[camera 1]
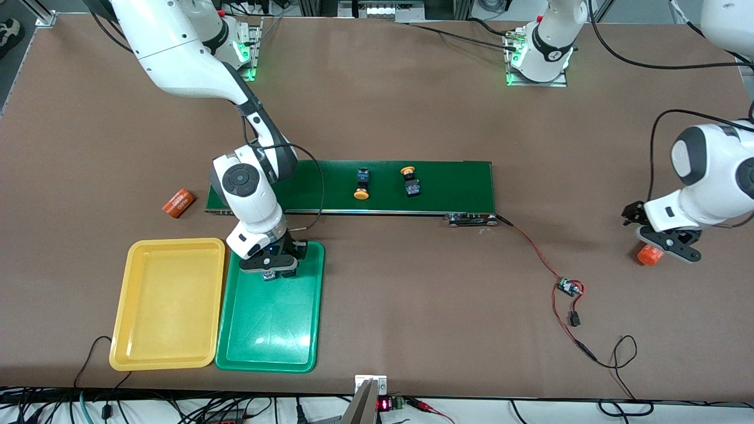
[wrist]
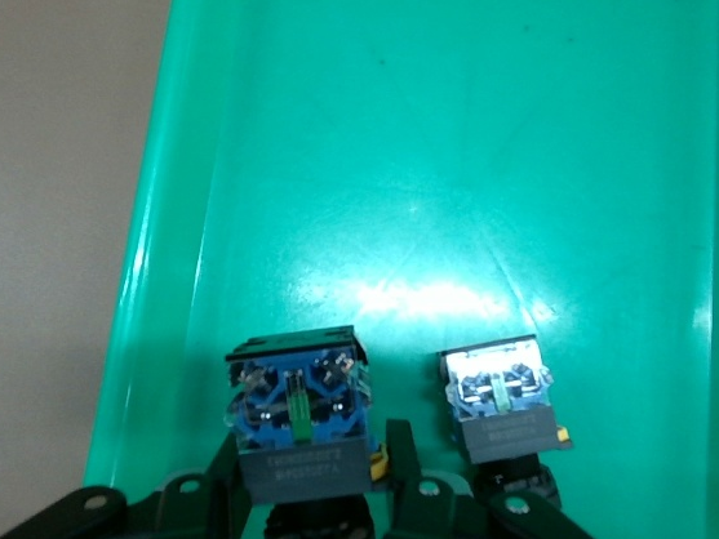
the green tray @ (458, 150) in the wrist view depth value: 21.6 cm
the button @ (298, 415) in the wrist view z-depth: 12.8 cm
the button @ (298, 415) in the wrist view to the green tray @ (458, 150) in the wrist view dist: 13.8 cm
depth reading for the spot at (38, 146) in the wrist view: 22.1 cm
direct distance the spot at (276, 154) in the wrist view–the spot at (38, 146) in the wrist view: 10.8 cm
